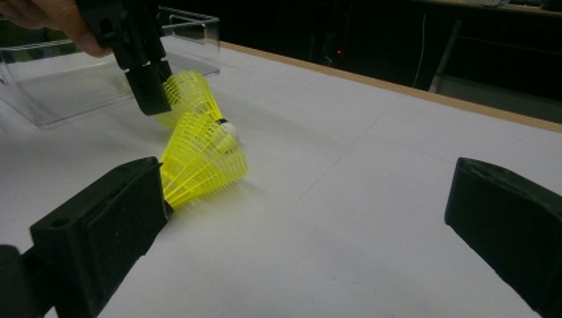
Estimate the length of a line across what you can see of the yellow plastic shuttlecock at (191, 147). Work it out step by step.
Real span ≈ 5.4 cm
Endpoints: (179, 120), (211, 191)
Apparent span = √((211 - 179)² + (191 - 120)²) = 78 px
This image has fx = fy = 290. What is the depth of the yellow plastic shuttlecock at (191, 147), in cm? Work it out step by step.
Depth = focal length × real span / apparent span = 290 × 5.4 / 78 = 20.1 cm
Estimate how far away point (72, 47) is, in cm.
26.7
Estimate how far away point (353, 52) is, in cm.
154.2
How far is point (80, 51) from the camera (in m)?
0.273
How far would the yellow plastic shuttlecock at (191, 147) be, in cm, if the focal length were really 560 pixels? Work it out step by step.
Depth = focal length × real span / apparent span = 560 × 5.4 / 78 = 38.8 cm
